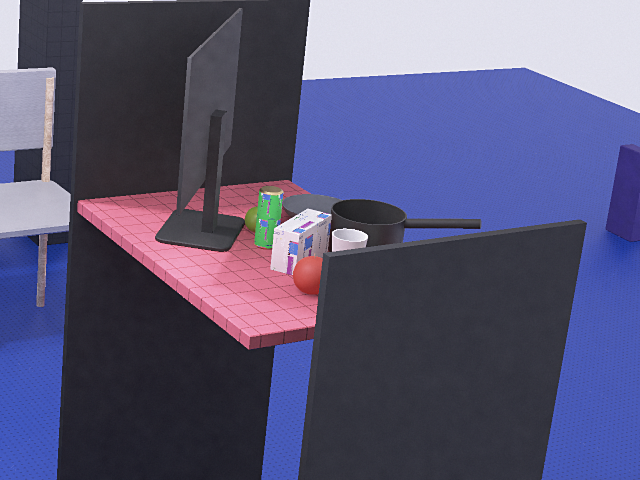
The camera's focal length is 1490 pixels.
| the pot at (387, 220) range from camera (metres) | 3.4 |
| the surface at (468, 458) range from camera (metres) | 2.9 |
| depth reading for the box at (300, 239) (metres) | 3.1 |
